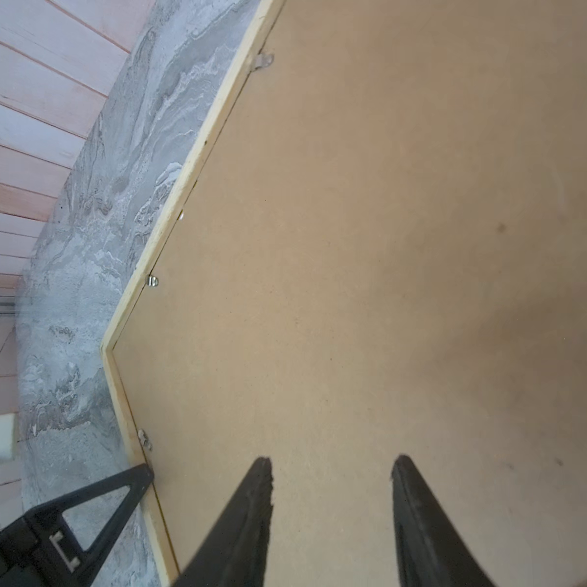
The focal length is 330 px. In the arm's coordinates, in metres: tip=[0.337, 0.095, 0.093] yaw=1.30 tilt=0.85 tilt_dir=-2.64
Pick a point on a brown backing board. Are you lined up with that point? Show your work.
Brown backing board: at (488, 259)
Spot straight below the gripper: (425, 417)
Gap right in the picture ≈ 0.031 m
Gap up in the picture ≈ 0.066 m
Picture right, in the arm's axes = (cos(yaw), sin(yaw)) = (cos(1.30), sin(1.30)) = (0.267, 0.964)
Picture up, in the arm's axes = (-sin(yaw), cos(yaw)) = (-0.964, 0.267)
Move = gap right * picture right + gap up * picture up = 0.031 * (0.267, 0.964) + 0.066 * (-0.964, 0.267) = (-0.055, 0.048) m
Goal = tip + move = (0.337, 0.095) + (-0.055, 0.048) = (0.282, 0.143) m
Distance to move = sqrt((-0.055)^2 + 0.048^2) = 0.073 m
Lined up (within 0.02 m)? 0.073 >= 0.02, so no
